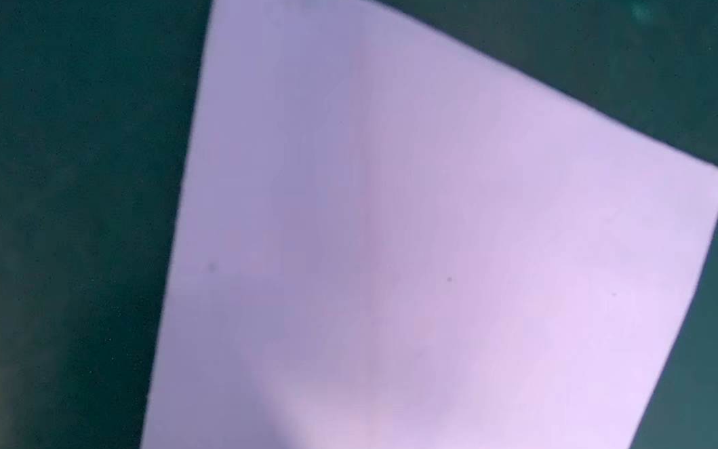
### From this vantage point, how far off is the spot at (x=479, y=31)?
73 millimetres

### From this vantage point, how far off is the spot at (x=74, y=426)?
60 millimetres

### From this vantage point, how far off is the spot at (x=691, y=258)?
103 millimetres

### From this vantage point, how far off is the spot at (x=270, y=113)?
63 millimetres

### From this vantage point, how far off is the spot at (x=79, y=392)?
60 millimetres

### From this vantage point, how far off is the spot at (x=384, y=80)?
69 millimetres

